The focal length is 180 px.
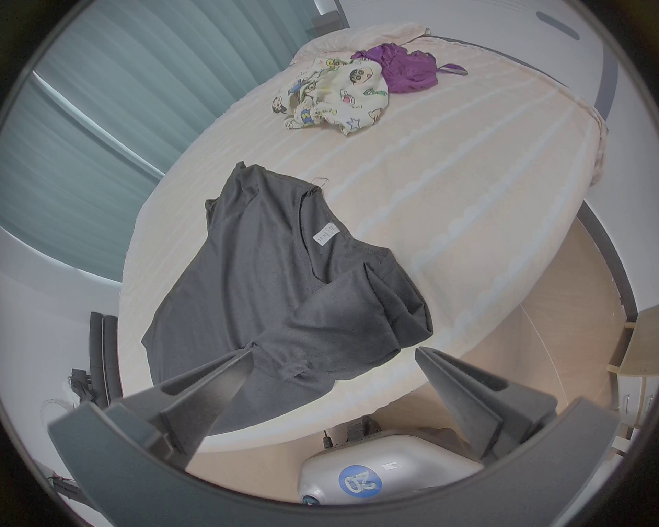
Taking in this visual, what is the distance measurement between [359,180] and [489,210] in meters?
0.175

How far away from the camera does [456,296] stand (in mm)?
153

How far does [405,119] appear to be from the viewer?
0.249 meters

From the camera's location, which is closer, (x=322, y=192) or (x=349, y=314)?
(x=349, y=314)

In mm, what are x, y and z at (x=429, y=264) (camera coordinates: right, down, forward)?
(106, 1, 172)

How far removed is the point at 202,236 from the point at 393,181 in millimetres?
395

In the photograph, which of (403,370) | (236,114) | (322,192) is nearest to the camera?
(403,370)

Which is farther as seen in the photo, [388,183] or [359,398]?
[388,183]

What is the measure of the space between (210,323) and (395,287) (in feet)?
0.924

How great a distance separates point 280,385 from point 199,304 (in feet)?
0.690

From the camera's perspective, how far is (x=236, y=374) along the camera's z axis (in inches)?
2.83

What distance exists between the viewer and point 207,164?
502mm

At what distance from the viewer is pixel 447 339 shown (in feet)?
0.485

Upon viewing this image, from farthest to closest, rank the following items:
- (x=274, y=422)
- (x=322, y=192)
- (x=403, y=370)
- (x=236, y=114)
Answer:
(x=236, y=114), (x=322, y=192), (x=274, y=422), (x=403, y=370)

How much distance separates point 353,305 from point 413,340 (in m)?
0.067

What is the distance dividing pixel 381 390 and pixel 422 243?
0.162 meters

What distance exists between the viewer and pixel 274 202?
0.269 meters

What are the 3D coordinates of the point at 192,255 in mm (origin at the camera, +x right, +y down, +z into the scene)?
(-306, -19, 338)

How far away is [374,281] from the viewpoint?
176 millimetres

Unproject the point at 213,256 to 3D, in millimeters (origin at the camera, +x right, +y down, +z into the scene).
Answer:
(-214, -13, 292)

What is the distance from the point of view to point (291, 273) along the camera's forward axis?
0.224 metres

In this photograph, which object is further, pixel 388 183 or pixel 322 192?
pixel 322 192

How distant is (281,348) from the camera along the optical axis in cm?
17.3
